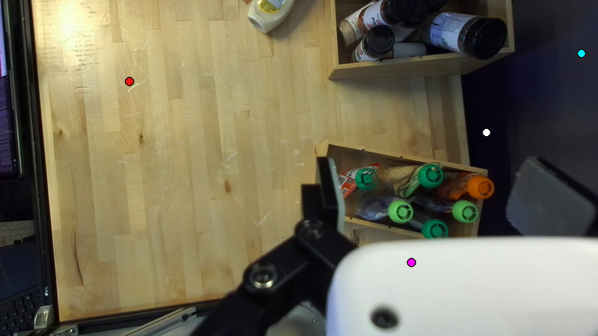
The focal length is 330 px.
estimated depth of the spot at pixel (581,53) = 0.562 m
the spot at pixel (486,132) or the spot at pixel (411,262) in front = the spot at pixel (411,262)
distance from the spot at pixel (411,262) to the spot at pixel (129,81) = 0.613 m
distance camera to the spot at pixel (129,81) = 0.579 m
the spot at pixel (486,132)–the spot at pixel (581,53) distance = 0.240 m
